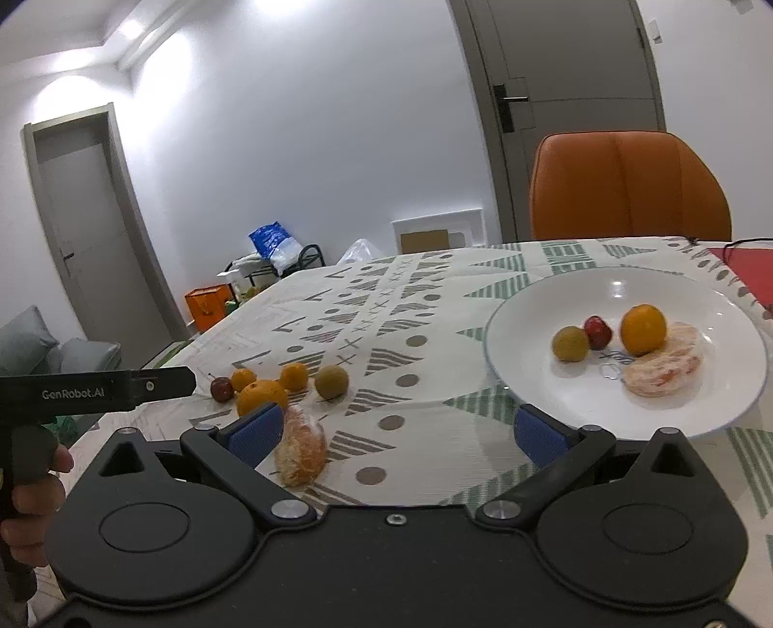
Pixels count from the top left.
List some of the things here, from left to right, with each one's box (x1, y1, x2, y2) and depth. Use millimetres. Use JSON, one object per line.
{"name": "orange box", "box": [185, 284, 232, 333], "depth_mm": 2334}
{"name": "orange fruit", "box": [230, 368, 257, 392], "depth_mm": 310}
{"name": "orange fruit", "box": [237, 380, 289, 417], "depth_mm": 251}
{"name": "blue plastic bag", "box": [250, 222, 302, 275], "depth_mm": 1907}
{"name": "orange fruit", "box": [279, 363, 309, 392], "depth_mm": 298}
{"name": "green olive fruit", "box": [315, 365, 349, 400], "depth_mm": 276}
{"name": "clear plastic bag", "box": [338, 239, 384, 264], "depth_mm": 1734}
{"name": "gray door", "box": [452, 0, 664, 240], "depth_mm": 1189}
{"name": "white plate", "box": [485, 268, 767, 440], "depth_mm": 276}
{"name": "brown leather chair", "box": [530, 131, 731, 241], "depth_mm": 622}
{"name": "green olive fruit", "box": [552, 326, 589, 362], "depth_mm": 230}
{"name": "orange fruit", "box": [619, 304, 667, 357], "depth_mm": 207}
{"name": "peeled citrus segment", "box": [622, 322, 703, 397], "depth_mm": 176}

